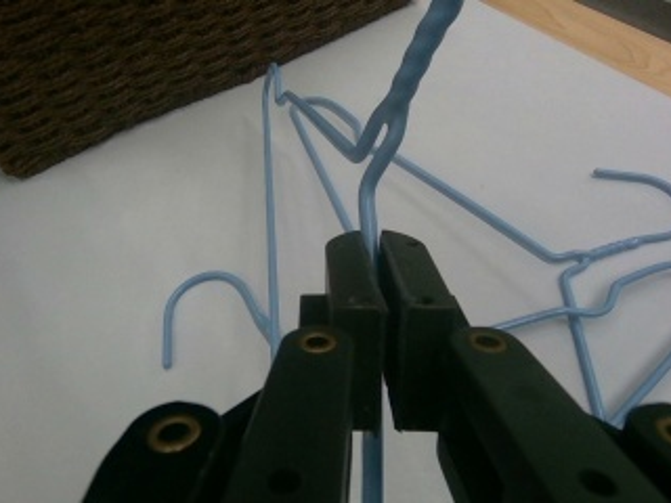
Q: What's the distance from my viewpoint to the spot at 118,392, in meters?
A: About 0.233 m
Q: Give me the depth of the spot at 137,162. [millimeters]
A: About 324 mm
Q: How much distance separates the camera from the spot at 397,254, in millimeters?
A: About 93 mm
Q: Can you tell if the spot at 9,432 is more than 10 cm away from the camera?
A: Yes
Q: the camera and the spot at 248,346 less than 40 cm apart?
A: Yes
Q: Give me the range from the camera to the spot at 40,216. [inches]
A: About 11.8 in
